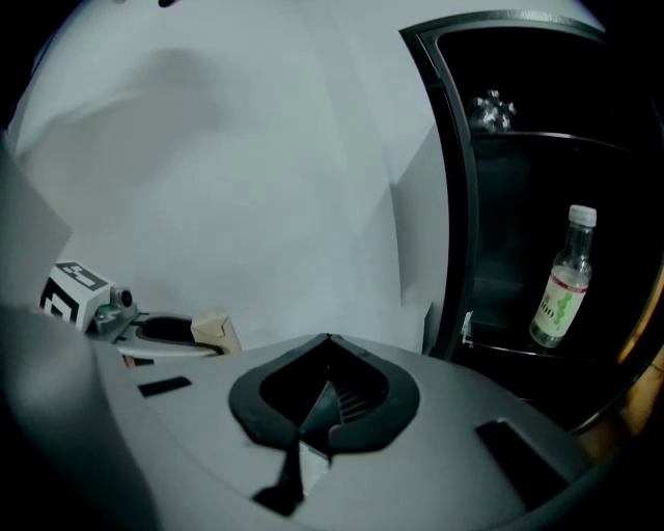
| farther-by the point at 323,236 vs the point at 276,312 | 3.6 inches |
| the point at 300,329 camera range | 17.0 inches |
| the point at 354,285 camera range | 23.8 inches |
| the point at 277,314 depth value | 15.0 inches |
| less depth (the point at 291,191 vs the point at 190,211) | The point at 190,211 |
